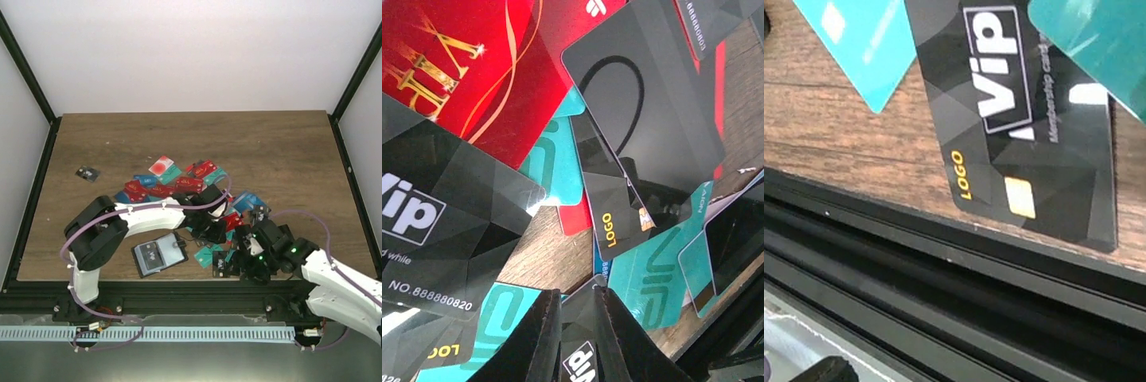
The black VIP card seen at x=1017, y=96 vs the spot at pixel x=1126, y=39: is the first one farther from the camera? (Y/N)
Y.
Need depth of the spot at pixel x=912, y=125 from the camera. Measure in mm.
148 mm.
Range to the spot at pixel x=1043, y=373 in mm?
155 mm.
